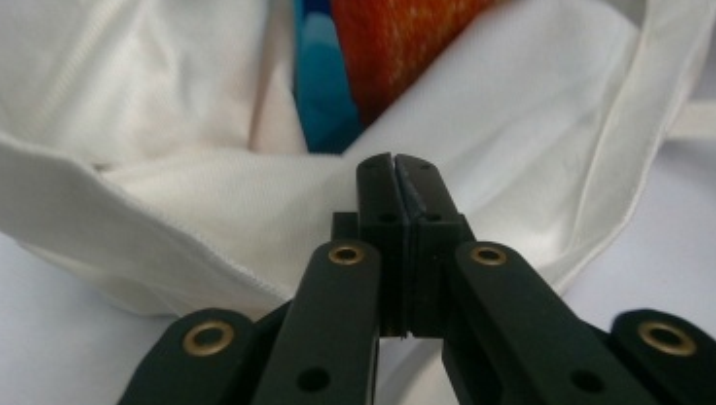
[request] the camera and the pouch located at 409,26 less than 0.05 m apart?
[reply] No
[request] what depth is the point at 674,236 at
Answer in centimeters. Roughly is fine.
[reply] Around 20 cm
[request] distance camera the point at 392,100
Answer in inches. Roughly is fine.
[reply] Around 6 in
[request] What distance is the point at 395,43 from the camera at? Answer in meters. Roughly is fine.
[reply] Around 0.13 m
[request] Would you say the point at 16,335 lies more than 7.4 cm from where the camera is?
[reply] Yes
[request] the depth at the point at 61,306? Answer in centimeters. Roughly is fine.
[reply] Around 15 cm
